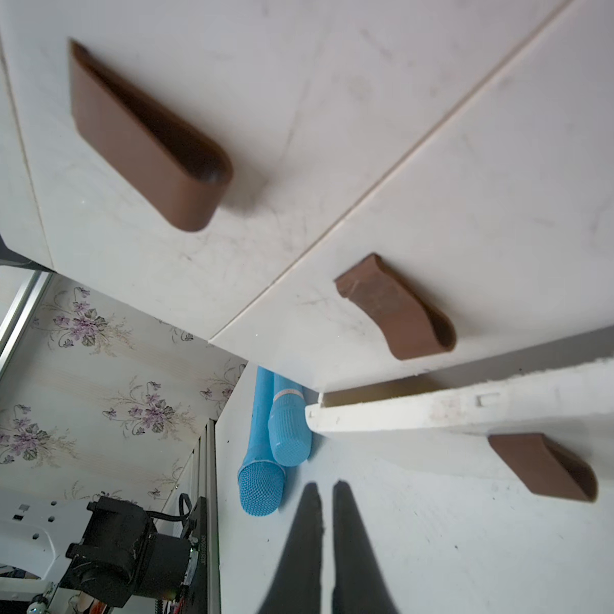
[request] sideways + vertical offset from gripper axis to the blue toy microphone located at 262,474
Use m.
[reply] left 0.061; down 0.204
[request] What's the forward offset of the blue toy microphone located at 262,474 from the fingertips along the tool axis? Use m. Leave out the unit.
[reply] 0.172
